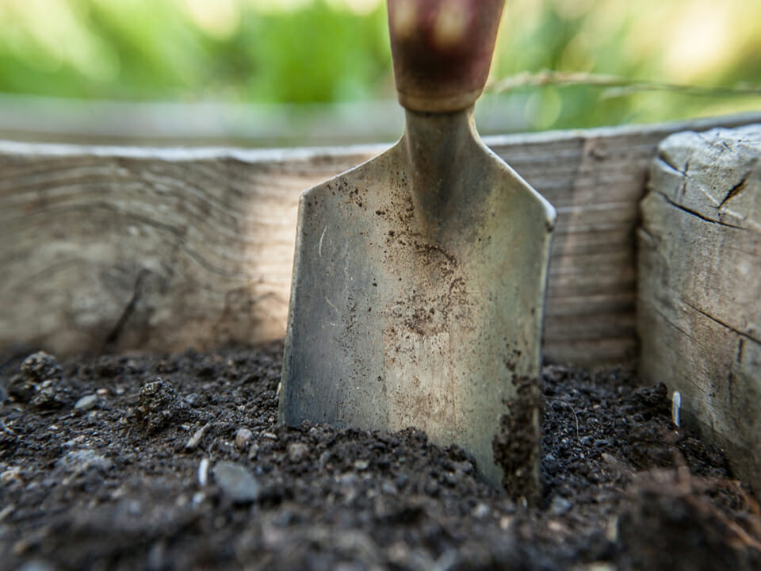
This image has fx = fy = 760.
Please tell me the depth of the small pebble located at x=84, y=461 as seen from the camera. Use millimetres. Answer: About 251 millimetres.
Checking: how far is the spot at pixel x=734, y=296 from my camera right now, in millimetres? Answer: About 253 millimetres.
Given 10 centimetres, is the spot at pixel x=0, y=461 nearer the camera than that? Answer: No.
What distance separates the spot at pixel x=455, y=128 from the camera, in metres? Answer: About 0.260 metres.
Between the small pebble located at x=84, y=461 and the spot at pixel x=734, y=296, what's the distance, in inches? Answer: About 8.7 inches.
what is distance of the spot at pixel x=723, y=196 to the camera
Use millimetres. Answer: About 262 millimetres.
